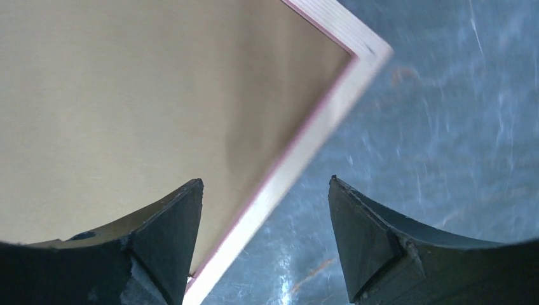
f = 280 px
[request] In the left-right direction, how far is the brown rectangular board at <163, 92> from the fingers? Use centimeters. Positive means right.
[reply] -6.7
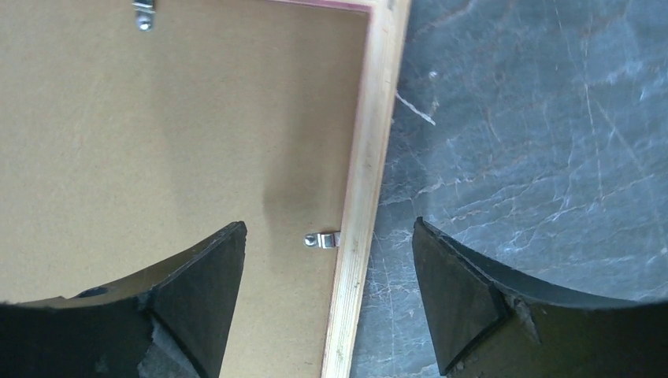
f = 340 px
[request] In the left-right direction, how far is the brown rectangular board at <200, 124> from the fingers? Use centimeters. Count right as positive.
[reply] -6.4
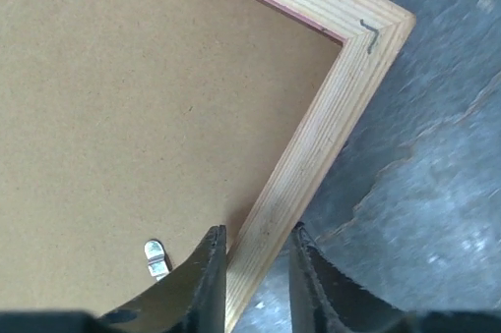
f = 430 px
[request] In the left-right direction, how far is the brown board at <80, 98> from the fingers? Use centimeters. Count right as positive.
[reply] -6.8
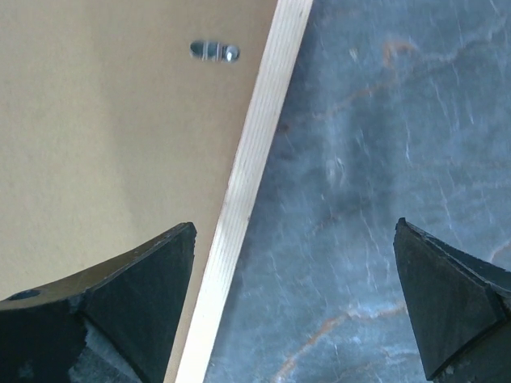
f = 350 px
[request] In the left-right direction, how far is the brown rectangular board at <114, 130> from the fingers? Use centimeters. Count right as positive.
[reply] -9.7
